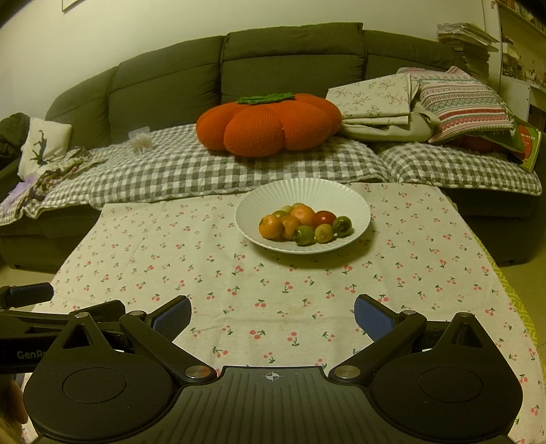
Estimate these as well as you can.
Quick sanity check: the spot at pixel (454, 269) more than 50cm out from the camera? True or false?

False.

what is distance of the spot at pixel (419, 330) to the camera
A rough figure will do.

Approximately 7cm.

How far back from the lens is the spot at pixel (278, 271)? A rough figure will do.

That's 34cm.

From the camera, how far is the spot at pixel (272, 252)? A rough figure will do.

Approximately 38cm.

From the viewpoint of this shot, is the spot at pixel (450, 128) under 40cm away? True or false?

False.

